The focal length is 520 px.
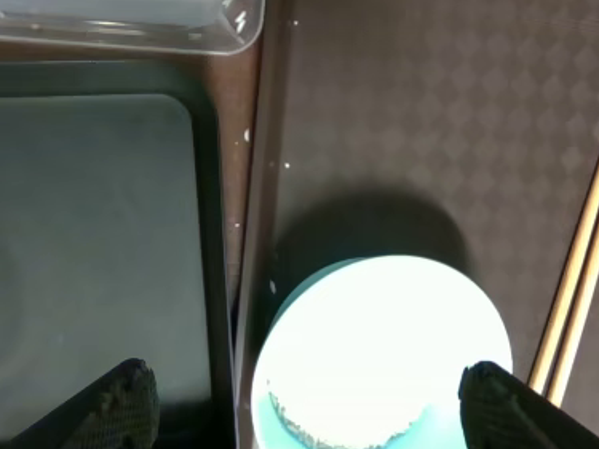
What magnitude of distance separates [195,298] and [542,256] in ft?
0.622

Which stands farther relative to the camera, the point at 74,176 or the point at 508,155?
the point at 508,155

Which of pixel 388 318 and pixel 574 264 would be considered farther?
pixel 574 264

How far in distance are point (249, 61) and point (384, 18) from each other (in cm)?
7.0

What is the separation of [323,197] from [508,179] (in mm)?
103

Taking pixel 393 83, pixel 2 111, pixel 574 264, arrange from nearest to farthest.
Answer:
pixel 2 111 → pixel 393 83 → pixel 574 264

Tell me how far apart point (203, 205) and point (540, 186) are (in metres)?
0.181

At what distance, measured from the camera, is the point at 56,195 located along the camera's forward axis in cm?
23.2

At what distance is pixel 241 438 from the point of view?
26.6cm

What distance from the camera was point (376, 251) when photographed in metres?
0.267

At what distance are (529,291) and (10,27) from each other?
0.949 ft

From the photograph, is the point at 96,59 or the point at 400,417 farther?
the point at 400,417

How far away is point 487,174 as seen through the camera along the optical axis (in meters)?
0.273

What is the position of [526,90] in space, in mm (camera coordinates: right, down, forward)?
(121, -72, 271)

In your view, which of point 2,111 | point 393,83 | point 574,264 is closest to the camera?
point 2,111

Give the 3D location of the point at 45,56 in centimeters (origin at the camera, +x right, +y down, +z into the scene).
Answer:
(-11.1, -7.3, 22.5)

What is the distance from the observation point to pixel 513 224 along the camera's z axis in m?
0.281

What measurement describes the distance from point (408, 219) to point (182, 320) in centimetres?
12.3

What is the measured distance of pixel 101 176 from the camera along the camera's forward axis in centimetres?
23.5

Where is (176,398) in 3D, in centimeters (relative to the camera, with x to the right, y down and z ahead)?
(-6.0, 8.5, 25.8)

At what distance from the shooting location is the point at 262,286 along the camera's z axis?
25.8 centimetres

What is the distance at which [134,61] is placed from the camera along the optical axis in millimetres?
231

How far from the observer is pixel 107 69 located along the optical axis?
0.751 ft
